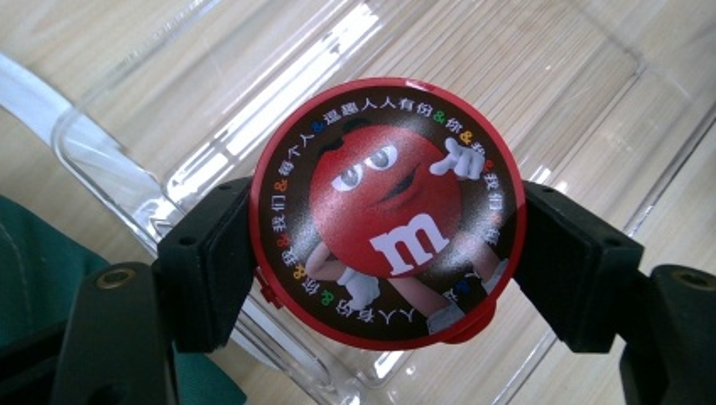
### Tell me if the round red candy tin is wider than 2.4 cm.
yep

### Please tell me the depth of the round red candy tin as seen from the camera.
7.5 cm

